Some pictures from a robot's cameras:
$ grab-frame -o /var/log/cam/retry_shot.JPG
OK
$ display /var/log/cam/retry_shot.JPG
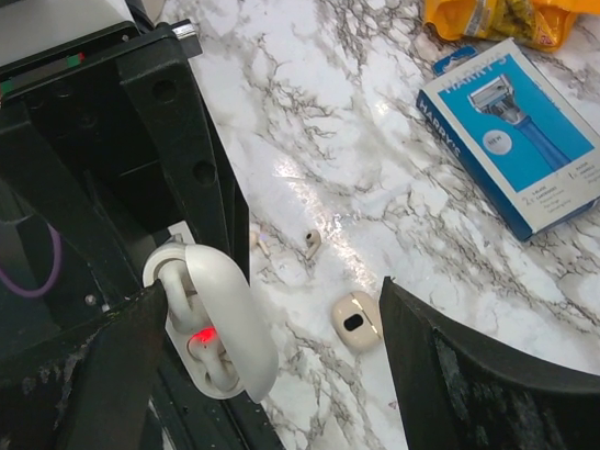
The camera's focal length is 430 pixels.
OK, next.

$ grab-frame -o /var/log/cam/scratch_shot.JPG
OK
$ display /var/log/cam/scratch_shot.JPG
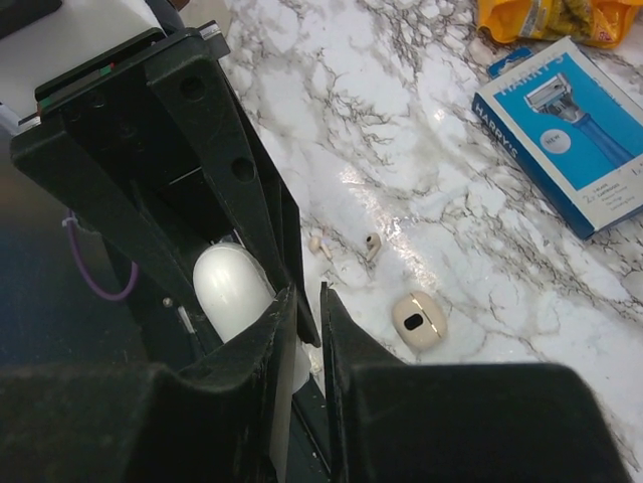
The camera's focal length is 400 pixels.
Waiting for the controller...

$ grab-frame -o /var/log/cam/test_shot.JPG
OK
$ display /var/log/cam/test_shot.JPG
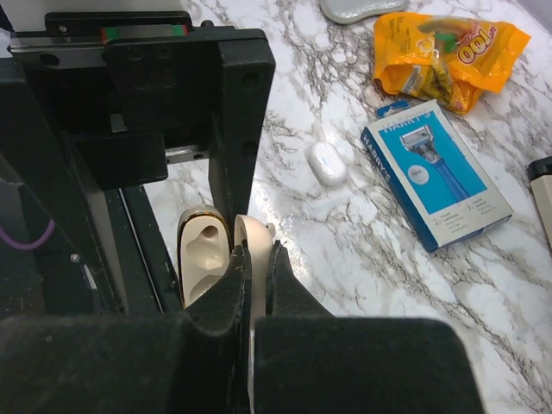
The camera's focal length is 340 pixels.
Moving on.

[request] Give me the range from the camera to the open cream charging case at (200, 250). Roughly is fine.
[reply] I'd say 14 centimeters.
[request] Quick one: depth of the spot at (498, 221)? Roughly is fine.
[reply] The spot at (498, 221) sits about 42 centimeters away.
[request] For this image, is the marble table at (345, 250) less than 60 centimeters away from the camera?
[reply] Yes.
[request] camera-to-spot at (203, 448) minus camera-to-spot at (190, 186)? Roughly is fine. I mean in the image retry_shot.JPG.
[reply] 25 centimeters farther.
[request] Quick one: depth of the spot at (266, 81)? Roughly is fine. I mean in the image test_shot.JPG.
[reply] 13 centimeters.
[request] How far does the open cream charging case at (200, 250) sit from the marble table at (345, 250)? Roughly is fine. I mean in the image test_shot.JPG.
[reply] It's about 32 centimeters.
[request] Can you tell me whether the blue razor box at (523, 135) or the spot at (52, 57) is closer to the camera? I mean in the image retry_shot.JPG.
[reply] The spot at (52, 57), I think.
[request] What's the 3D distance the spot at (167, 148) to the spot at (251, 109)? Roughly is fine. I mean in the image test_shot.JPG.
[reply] I'd say 7 centimeters.
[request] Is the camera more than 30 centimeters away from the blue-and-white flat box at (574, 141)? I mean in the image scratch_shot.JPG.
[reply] Yes.
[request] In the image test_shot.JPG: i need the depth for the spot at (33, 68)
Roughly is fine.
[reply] Close to 12 centimeters.
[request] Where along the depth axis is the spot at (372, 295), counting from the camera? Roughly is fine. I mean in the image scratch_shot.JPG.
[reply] About 42 centimeters.
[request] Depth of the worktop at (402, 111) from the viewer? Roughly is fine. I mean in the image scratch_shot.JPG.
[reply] It's about 47 centimeters away.
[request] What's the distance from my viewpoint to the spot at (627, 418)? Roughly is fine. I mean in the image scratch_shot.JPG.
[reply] About 34 centimeters.
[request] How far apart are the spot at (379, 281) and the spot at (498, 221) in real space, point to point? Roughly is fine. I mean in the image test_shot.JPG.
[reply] My estimate is 17 centimeters.
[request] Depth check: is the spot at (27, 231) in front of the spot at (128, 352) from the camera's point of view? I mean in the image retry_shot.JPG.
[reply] No.
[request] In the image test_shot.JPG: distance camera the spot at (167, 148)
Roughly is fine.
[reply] Roughly 19 centimeters.
